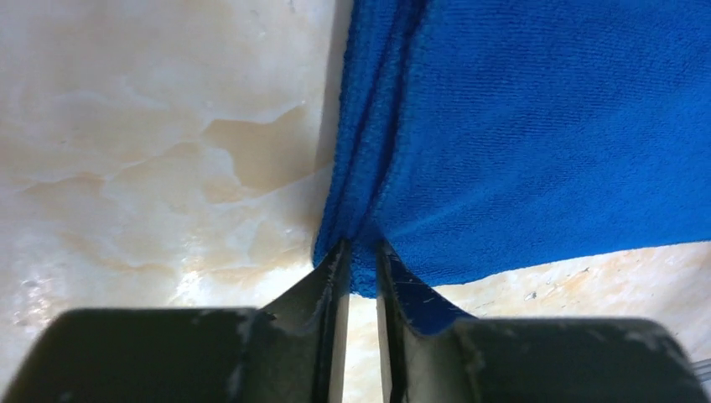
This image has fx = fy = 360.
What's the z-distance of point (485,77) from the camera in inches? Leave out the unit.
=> 4.9
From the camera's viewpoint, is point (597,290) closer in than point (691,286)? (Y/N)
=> Y.
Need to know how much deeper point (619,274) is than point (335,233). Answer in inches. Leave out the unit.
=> 4.6
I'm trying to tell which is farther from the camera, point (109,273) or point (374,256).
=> point (374,256)
